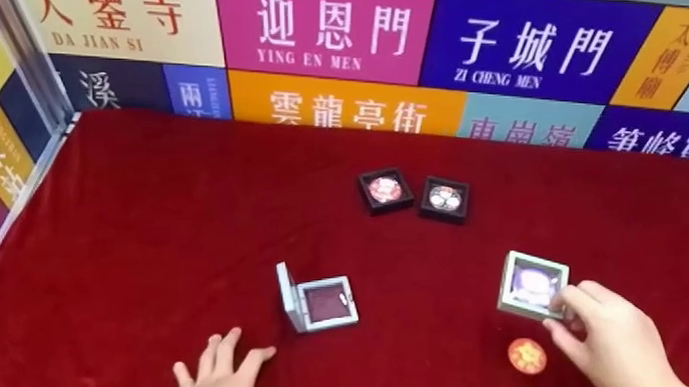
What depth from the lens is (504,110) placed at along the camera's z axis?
908mm

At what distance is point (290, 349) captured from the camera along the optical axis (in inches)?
25.84

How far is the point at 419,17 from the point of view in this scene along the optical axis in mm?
795

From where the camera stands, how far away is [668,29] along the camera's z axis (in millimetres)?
779

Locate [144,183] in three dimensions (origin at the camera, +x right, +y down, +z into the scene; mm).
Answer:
(-307, -12, 824)

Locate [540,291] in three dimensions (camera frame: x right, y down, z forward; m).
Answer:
(0.221, 0.110, 0.580)

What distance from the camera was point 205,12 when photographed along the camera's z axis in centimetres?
81.4

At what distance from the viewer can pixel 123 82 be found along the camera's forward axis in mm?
915

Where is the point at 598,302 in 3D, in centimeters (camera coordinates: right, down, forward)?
(25.2, 10.8, 50.8)

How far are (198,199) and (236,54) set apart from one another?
236mm

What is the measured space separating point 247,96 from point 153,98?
0.162 meters

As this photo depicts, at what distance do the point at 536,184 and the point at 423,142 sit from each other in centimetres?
20.1

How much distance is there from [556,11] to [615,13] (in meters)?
0.083

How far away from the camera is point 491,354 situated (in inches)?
26.03

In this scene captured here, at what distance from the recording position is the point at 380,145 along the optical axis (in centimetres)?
91.8

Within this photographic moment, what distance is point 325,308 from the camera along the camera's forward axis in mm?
685
